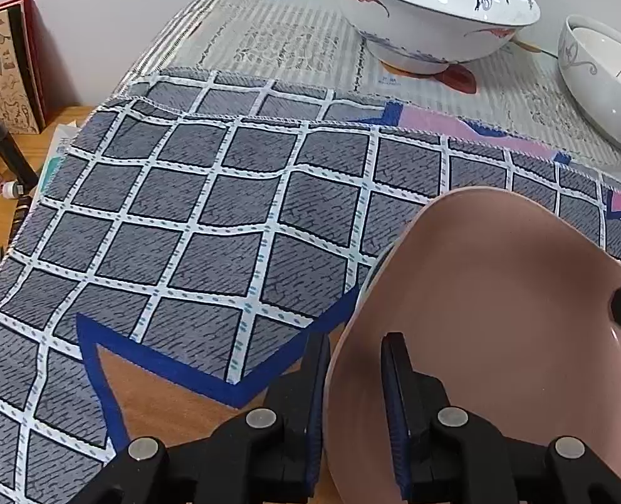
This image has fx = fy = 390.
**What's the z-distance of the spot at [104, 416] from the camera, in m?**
0.130 metres

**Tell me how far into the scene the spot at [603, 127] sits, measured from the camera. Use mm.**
254 millimetres

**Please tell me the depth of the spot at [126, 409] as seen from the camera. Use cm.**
13.2 centimetres

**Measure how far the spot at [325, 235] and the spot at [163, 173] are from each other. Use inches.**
4.0 inches

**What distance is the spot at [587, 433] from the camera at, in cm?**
12.6 centimetres

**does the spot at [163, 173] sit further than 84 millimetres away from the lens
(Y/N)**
Y

